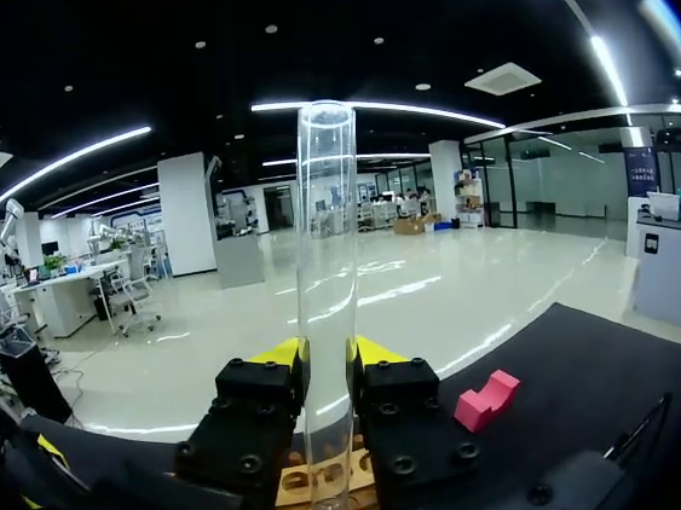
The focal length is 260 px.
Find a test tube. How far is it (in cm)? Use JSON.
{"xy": [324, 122], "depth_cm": 9.2}
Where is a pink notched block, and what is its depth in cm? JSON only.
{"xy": [478, 406], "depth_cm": 21.0}
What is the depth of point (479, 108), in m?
3.959
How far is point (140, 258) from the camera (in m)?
2.343
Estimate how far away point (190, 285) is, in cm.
369.6
